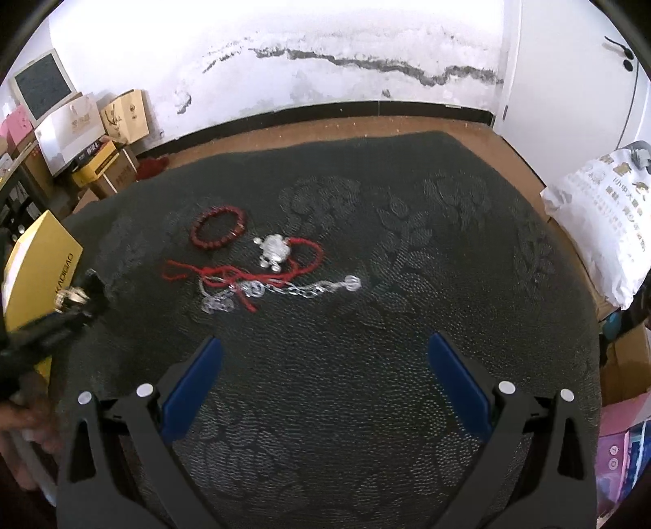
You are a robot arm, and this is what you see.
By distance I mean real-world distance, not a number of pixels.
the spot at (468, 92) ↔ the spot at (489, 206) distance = 59.5 inches
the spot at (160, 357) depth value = 7.0 inches
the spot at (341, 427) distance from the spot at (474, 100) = 71.0 inches
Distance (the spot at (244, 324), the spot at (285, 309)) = 1.4 inches
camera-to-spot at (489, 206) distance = 9.4 inches
